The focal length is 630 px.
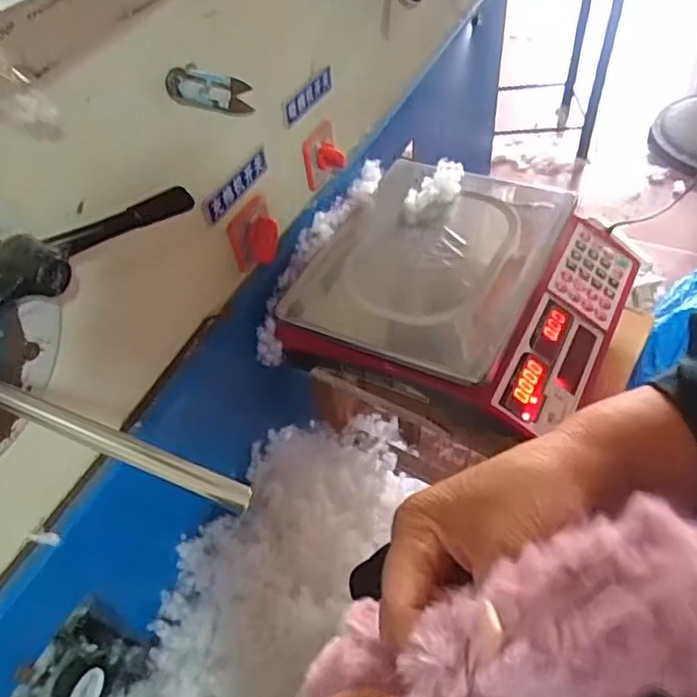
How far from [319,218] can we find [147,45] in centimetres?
28.9

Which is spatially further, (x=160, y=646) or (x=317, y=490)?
(x=317, y=490)

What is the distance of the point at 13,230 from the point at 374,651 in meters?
0.315

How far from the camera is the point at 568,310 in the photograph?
656mm

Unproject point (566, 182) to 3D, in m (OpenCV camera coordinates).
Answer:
(0.558, -0.426, 1.617)

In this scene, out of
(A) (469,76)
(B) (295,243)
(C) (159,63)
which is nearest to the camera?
(C) (159,63)

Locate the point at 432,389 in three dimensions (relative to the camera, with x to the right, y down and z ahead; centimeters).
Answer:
(8.0, 3.9, 60.4)

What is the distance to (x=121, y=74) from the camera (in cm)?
44.1

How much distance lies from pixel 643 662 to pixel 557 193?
2.007 feet

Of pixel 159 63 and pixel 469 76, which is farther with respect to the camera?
pixel 469 76

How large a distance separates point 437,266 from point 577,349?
168 millimetres

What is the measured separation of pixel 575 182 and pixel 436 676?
1.626 m

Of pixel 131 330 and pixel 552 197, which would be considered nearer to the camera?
pixel 131 330

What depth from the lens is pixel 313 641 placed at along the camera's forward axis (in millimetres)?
602

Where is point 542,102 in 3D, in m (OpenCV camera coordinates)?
(0.553, -0.700, 1.795)

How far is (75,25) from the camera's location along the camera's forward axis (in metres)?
0.393

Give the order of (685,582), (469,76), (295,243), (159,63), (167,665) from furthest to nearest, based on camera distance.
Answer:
(469,76) → (295,243) → (167,665) → (159,63) → (685,582)

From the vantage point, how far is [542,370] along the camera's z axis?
616 mm

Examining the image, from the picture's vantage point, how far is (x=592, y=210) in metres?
1.624

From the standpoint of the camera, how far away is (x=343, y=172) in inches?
29.75

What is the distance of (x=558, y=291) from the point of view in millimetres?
663

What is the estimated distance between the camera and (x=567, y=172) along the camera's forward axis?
1.636 m

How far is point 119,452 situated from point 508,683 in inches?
7.67
